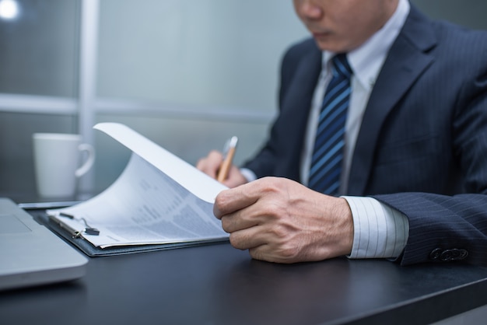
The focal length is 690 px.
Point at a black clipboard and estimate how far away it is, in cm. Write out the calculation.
Position in the image: (111, 249)
Edge pixels: (27, 211), (228, 242)
Apparent size = √((228 − 27)² + (242 − 211)²) = 203 px
Actual size ≈ 19.9 cm
Distance from the camera = focal length × actual size ÷ apparent size = 690 × 19.9 ÷ 203 = 67.6 cm
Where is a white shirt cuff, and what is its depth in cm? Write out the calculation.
Position in the image: (376, 228)
Edge pixels: (348, 196), (397, 256)
Apparent size = √((397 − 348)² + (256 − 196)²) = 77 px
Actual size ≈ 7.9 cm
Distance from the camera = focal length × actual size ÷ apparent size = 690 × 7.9 ÷ 77 = 70.8 cm
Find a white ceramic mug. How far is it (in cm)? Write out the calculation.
Position in the image: (60, 162)
Edge pixels: (53, 197), (65, 134)
Apparent size = √((65 − 53)² + (197 − 134)²) = 64 px
Actual size ≈ 9.2 cm
Distance from the camera = focal length × actual size ÷ apparent size = 690 × 9.2 ÷ 64 = 99.2 cm
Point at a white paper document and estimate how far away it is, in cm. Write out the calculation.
Position in the image: (147, 200)
Edge pixels: (47, 211), (225, 188)
Apparent size = √((225 − 47)² + (211 − 188)²) = 179 px
Actual size ≈ 19.0 cm
Distance from the camera = focal length × actual size ÷ apparent size = 690 × 19.0 ÷ 179 = 73.2 cm
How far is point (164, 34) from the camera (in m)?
1.195
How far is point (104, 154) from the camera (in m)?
1.163
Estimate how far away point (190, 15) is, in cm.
122.2
